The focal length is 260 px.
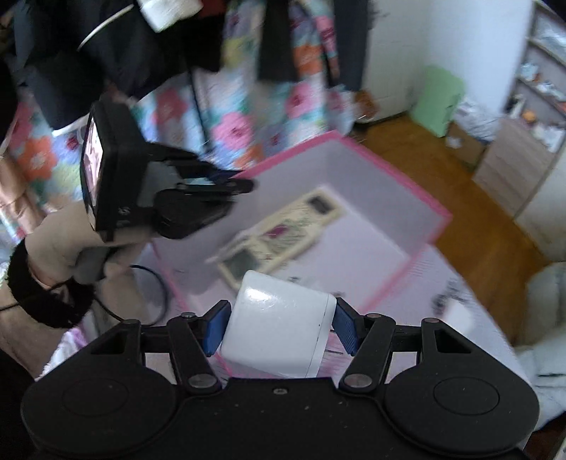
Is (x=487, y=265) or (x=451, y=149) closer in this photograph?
(x=487, y=265)

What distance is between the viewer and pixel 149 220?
0.646 ft

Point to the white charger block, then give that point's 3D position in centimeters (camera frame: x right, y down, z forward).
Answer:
(279, 325), at (0.0, 3.7, 12.0)

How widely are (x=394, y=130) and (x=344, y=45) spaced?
1.414 m

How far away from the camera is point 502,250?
4.050ft

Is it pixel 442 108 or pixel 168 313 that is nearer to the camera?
pixel 168 313

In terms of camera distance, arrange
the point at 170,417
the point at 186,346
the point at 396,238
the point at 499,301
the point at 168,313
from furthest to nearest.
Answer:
the point at 499,301 → the point at 396,238 → the point at 168,313 → the point at 186,346 → the point at 170,417

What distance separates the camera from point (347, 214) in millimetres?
415

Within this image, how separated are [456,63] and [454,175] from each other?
0.989 m

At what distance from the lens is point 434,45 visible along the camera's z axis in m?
1.442

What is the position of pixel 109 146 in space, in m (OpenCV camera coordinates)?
(-0.101, -0.059, 0.126)

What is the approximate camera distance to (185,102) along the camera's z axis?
775mm

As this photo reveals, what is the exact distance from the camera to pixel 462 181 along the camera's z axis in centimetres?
156.7

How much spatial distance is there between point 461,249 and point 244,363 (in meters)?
1.548

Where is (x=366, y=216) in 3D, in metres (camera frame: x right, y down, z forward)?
(0.139, -0.046, 0.401)

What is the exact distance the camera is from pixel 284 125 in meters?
1.069

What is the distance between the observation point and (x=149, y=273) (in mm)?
358

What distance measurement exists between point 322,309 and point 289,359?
29 millimetres
